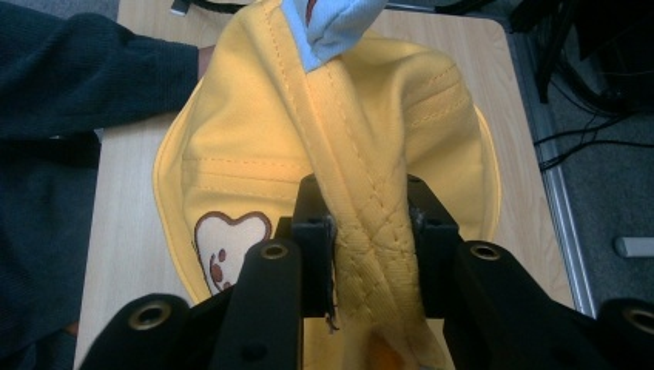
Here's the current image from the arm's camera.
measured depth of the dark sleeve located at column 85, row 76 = 351 mm
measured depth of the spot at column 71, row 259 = 377 mm
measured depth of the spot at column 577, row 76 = 1394 mm
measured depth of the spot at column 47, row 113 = 357 mm
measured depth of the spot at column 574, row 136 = 1340 mm
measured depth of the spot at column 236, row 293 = 60 mm
